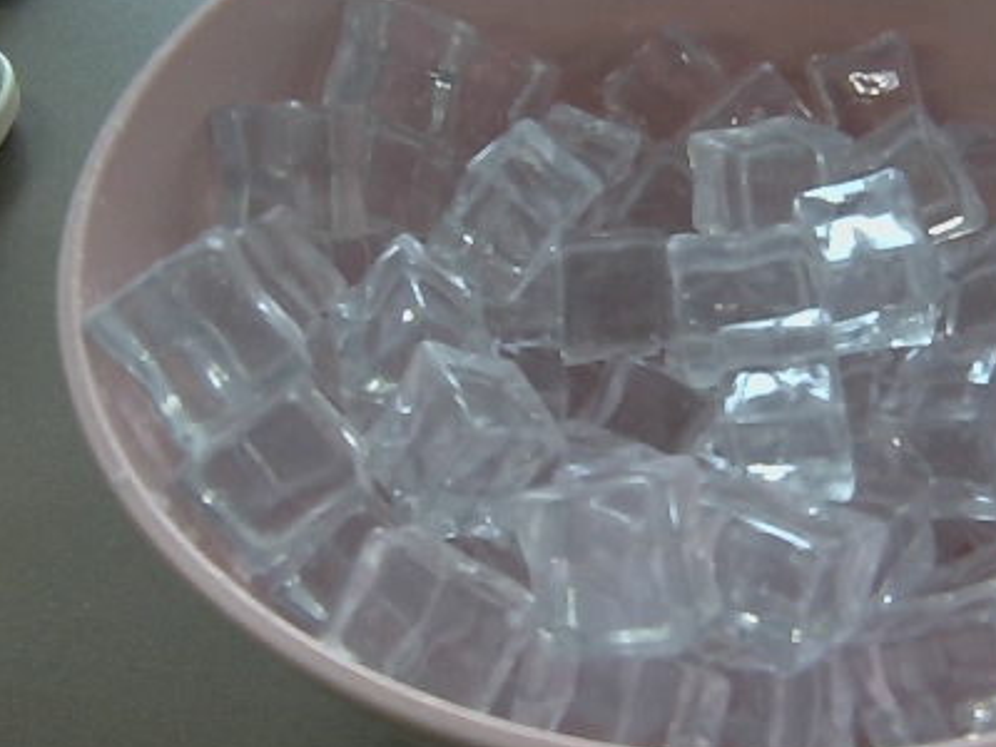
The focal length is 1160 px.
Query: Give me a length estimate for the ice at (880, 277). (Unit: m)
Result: 0.031 m
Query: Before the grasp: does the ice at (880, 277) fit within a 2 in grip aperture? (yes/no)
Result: yes
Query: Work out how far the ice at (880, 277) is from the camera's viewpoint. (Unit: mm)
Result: 198 mm
